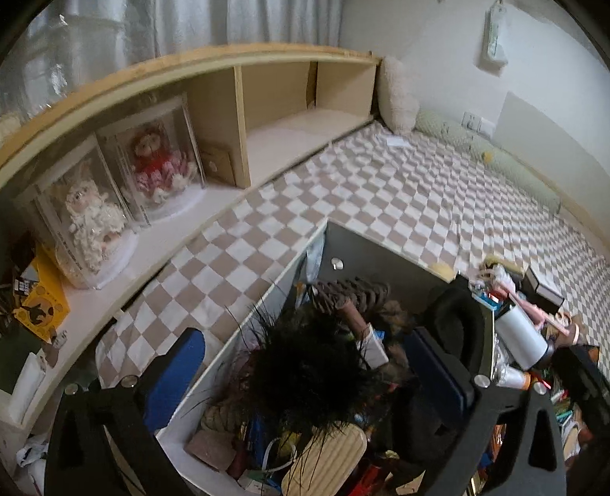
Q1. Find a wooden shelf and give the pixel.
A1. (266, 109)

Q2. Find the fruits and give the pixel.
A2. The camera can't see the fruits from here.

